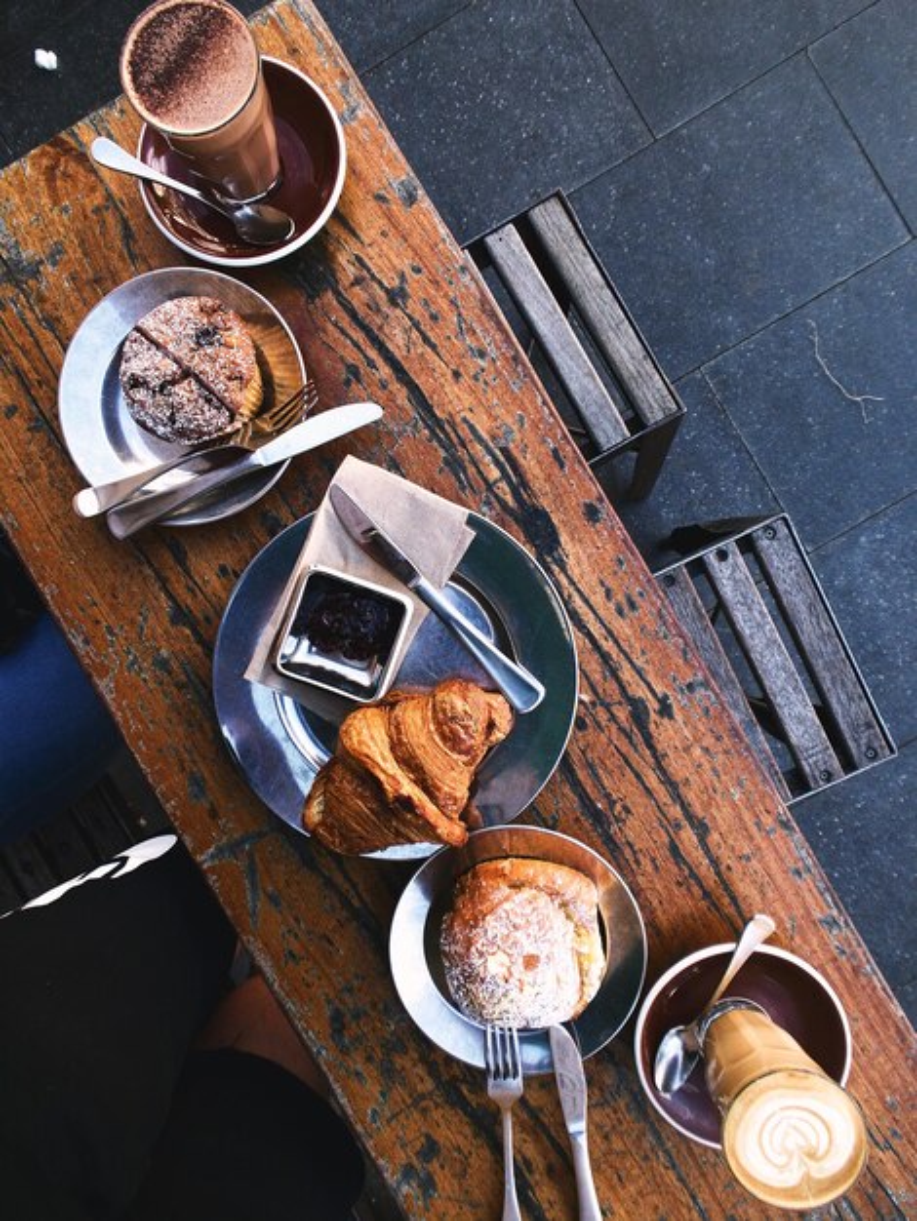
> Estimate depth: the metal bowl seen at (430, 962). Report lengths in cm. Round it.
95 centimetres.
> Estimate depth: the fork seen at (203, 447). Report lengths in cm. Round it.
95 centimetres.
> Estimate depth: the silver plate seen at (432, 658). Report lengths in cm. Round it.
94 centimetres.
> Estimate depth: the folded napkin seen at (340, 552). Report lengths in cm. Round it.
89 centimetres.
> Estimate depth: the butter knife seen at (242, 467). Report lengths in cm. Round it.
93 centimetres.
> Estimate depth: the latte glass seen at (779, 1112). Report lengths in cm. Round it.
84 centimetres.
